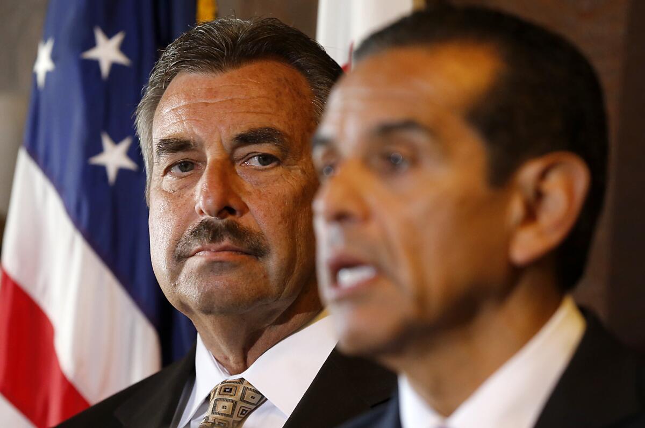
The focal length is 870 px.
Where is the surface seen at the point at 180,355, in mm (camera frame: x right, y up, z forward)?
(-536, -533, 3271)

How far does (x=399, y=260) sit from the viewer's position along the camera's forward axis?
1160mm

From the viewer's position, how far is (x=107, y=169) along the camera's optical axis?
10.4 ft

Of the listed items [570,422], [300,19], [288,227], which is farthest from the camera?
[300,19]

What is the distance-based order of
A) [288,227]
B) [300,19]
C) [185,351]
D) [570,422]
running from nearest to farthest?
[570,422] → [288,227] → [185,351] → [300,19]

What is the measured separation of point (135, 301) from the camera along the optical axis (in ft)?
10.5

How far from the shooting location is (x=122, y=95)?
3.20 meters

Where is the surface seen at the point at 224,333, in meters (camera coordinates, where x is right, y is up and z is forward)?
(-0.25, -0.30, 2.17)

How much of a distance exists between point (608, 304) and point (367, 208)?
3.25 meters

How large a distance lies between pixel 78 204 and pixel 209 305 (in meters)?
1.27

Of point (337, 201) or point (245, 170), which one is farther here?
point (245, 170)

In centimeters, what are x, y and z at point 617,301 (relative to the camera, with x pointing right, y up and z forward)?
(139, -41, 409)

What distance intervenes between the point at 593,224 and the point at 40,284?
2.38 metres

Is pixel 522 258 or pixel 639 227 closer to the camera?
pixel 522 258

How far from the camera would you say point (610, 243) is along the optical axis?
4.14m

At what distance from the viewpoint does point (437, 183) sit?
1167 mm

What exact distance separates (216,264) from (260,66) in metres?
0.56

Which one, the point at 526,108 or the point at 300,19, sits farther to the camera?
the point at 300,19

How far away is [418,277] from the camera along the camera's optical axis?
1158mm

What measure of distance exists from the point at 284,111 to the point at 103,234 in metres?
1.21

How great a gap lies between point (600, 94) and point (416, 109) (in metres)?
0.29

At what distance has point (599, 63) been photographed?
4.19m

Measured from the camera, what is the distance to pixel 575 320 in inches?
49.6
